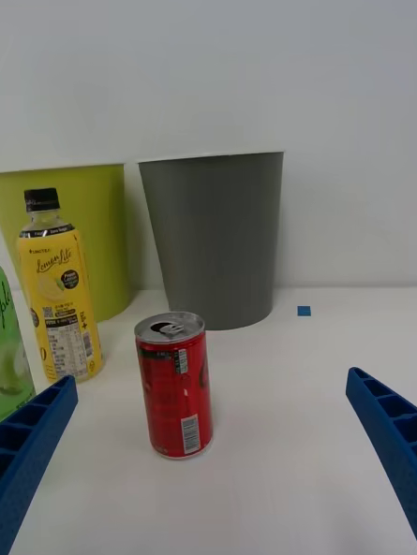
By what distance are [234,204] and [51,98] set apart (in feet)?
1.30

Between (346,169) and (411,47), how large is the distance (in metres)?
0.18

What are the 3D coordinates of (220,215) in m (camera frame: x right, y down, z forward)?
(0.015, -0.075, 0.444)

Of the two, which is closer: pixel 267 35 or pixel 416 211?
pixel 267 35

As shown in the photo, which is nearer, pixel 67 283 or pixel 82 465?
pixel 82 465

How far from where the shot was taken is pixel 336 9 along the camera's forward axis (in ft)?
1.65

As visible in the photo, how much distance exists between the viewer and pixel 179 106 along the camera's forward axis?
1.911ft

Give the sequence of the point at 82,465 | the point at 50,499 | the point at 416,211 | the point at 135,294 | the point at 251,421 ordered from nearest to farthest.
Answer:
1. the point at 50,499
2. the point at 82,465
3. the point at 251,421
4. the point at 416,211
5. the point at 135,294

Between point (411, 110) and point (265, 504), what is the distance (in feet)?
1.82

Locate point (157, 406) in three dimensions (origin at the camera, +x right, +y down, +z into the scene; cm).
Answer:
(-3.7, 9.5, 27.1)

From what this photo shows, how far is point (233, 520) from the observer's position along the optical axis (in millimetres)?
235

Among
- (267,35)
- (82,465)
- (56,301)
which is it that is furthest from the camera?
(267,35)

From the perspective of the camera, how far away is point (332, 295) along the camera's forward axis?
0.60 metres

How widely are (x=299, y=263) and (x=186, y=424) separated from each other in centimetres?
42.6

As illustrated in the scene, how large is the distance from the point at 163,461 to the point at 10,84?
0.64 metres

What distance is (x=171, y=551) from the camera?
0.22m

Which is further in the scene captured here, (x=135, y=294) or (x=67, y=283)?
(x=135, y=294)

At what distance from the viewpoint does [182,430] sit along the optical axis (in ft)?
0.90

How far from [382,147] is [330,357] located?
347 mm

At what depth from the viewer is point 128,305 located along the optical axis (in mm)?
615

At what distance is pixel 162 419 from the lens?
27.4cm

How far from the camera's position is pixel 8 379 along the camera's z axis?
257mm

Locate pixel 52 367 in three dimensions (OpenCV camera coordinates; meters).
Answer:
(-0.166, 0.096, 0.390)
